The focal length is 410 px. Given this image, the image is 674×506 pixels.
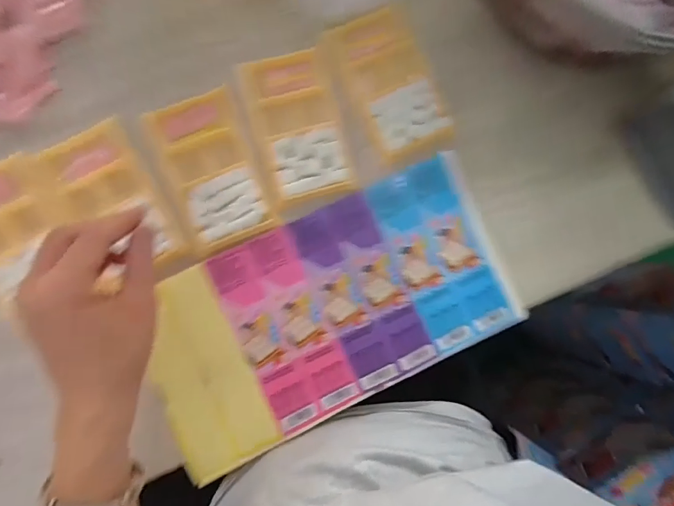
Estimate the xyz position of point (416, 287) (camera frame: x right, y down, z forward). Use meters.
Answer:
(0.075, 0.033, 0.386)

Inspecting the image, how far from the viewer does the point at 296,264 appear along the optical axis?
375 millimetres

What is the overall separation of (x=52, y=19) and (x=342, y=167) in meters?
0.289

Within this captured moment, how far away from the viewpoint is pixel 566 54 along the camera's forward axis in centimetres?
40.1

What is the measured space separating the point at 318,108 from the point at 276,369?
0.239 metres

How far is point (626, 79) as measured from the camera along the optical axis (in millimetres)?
391

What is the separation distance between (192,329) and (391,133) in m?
0.253

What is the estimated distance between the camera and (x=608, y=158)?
41.7 centimetres

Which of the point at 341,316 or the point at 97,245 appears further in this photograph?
the point at 341,316

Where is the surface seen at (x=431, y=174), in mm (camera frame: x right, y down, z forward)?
(88, -74, 388)

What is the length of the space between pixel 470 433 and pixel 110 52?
496 millimetres

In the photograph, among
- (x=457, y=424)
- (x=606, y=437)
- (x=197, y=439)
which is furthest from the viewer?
(x=606, y=437)

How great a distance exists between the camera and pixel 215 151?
1.200 feet

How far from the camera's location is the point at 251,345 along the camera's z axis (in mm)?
370

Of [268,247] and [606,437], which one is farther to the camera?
[606,437]

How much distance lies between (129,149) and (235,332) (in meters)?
0.188

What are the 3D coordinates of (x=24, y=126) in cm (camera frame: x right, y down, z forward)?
(-27.4, -11.0, 35.8)

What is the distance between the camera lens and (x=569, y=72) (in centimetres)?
40.7

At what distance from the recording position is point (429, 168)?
0.388 m

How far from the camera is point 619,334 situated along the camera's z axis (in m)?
0.707

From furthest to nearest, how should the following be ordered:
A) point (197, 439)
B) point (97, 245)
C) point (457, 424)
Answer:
point (457, 424), point (197, 439), point (97, 245)

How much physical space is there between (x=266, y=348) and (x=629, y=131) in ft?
1.337
